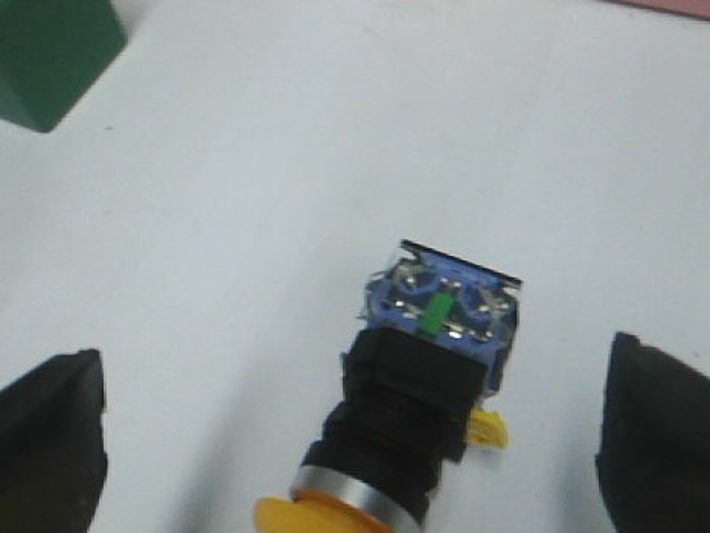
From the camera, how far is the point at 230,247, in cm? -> 23.1 cm, roughly.
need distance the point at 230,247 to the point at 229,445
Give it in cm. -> Best guess: 6.2 cm.
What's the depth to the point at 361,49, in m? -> Approximately 0.270 m.
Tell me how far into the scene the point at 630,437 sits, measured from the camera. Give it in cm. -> About 9.5 cm from the camera.
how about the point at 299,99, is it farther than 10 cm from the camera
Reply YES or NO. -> YES
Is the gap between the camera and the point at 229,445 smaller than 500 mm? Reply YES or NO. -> YES
